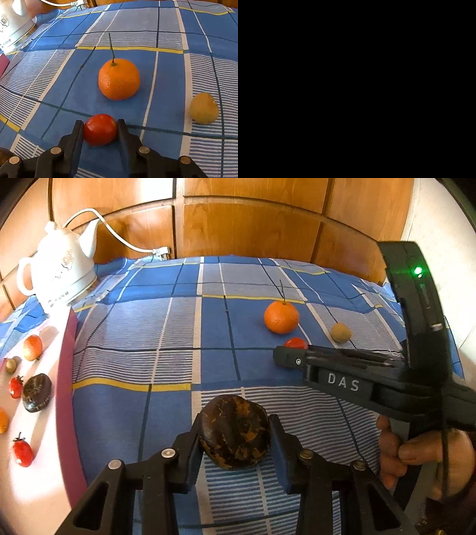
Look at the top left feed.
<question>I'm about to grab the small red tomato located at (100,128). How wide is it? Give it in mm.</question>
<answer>About 27 mm, judging by the image.</answer>
